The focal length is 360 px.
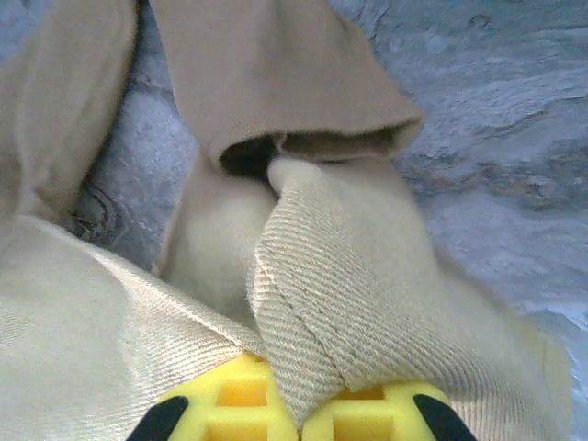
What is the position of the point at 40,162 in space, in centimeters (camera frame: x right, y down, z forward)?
(-21.1, -4.9, 29.5)

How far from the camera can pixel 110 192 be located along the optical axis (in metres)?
0.30

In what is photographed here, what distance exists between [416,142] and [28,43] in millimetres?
363

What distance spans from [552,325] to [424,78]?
7.40 inches

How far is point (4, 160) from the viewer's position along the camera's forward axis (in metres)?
0.31

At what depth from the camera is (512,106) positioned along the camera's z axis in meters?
0.25

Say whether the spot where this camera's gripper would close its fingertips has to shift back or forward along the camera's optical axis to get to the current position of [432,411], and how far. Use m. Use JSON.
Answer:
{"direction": "back", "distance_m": 0.035}

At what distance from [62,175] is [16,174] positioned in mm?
43

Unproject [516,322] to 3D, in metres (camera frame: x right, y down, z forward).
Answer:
(0.133, 0.061, 0.213)

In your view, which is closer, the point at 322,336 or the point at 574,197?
the point at 322,336

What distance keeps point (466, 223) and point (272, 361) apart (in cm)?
20.4

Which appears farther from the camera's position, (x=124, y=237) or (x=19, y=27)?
(x=19, y=27)

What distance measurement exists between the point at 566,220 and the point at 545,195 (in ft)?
0.07

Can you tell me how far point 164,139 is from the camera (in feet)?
1.00

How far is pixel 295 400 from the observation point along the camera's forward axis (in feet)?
0.20

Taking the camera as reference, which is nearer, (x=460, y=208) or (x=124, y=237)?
(x=460, y=208)

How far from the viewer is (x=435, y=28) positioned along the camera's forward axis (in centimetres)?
27.7

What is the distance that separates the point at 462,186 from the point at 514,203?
0.109 feet

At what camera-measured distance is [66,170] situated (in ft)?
0.99

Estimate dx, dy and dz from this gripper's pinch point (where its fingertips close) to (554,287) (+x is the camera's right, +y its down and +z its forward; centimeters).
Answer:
(15.7, 0.5, 12.4)

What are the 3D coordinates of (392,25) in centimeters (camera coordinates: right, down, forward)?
(7.8, -15.7, 28.5)

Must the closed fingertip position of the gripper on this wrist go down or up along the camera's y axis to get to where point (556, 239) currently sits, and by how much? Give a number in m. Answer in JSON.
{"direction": "up", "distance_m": 0.024}

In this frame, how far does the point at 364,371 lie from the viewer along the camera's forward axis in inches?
2.81

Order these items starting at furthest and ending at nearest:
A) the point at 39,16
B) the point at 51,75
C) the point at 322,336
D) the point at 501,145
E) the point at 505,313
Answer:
the point at 39,16, the point at 51,75, the point at 501,145, the point at 505,313, the point at 322,336

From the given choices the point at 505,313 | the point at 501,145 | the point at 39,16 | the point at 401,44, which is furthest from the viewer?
the point at 39,16

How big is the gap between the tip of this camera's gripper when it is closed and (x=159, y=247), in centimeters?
21.7

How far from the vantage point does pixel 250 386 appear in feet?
0.23
